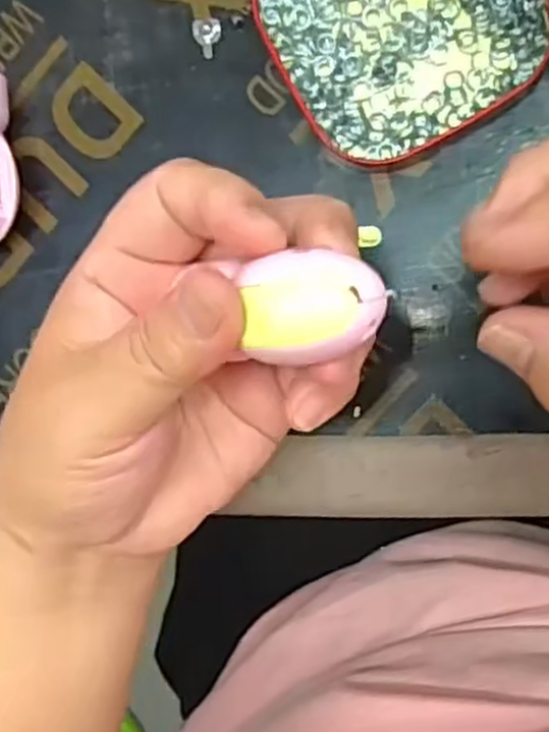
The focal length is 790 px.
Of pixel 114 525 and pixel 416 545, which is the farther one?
pixel 416 545

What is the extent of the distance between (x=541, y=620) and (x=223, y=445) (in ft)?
0.54

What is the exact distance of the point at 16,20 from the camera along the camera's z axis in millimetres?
344

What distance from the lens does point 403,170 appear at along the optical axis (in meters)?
0.31

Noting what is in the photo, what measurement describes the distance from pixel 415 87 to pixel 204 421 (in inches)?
6.21

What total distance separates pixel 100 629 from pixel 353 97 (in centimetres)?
22.0

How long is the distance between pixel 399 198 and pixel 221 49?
0.09 meters

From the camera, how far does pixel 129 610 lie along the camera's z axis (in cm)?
28.4

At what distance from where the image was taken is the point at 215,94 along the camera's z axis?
12.91 inches

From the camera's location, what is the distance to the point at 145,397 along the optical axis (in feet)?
0.69

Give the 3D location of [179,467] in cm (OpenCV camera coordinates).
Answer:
(-3.0, 3.3, 25.5)

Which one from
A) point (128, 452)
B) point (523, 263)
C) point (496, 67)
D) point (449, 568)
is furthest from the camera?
point (449, 568)

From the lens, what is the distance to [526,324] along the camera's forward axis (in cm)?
20.4

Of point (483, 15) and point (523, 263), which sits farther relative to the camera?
point (483, 15)

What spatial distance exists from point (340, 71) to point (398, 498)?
0.17m

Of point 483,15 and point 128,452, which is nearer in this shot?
point 128,452

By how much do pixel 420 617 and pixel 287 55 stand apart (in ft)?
0.79

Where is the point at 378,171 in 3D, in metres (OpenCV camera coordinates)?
(0.042, -0.077, 0.316)

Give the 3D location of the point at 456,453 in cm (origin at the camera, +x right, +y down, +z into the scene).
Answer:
(7.1, 3.4, 30.2)

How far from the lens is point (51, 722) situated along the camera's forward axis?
279mm

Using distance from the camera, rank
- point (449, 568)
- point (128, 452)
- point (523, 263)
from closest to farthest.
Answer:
point (523, 263) → point (128, 452) → point (449, 568)

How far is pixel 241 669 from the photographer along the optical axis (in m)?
0.38

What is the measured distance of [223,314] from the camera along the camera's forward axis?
0.20 m
